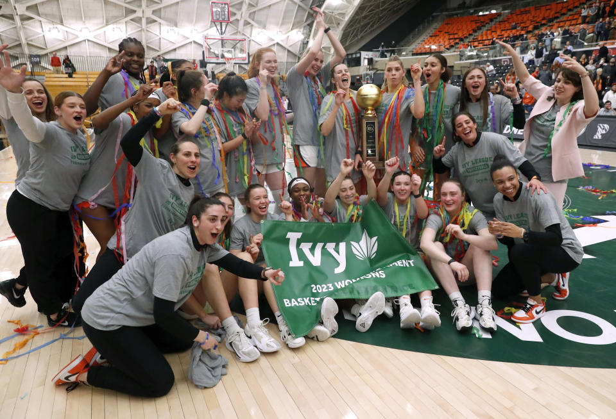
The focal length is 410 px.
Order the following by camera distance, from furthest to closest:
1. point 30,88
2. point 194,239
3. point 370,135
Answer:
1. point 370,135
2. point 30,88
3. point 194,239

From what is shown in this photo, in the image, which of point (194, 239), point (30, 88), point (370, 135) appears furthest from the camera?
point (370, 135)

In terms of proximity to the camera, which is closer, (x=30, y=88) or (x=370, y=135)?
(x=30, y=88)

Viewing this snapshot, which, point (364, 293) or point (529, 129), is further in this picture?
point (529, 129)

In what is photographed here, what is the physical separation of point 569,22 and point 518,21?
362cm

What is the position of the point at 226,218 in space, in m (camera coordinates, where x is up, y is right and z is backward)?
(-0.05, -0.45, -2.28)

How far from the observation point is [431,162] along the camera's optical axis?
353 centimetres

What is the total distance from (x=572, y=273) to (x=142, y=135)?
3.46m

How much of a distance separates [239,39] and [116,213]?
19805mm

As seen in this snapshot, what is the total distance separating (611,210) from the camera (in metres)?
4.94

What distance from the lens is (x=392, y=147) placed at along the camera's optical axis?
346 cm

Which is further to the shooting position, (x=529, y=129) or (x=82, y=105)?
(x=529, y=129)

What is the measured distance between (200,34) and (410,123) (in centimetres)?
2231

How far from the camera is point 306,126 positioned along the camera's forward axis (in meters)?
3.60

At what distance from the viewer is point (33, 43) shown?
790 inches

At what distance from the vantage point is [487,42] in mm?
20203

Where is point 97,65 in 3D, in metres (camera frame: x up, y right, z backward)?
(7.60, -11.08, -21.67)

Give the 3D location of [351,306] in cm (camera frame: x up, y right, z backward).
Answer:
(-70, 31, -295)

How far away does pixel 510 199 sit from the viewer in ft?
9.30

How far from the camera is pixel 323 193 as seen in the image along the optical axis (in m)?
3.96

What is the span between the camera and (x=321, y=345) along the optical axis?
2.57 m

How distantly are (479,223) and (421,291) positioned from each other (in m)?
0.67

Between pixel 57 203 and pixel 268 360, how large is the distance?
5.27 feet
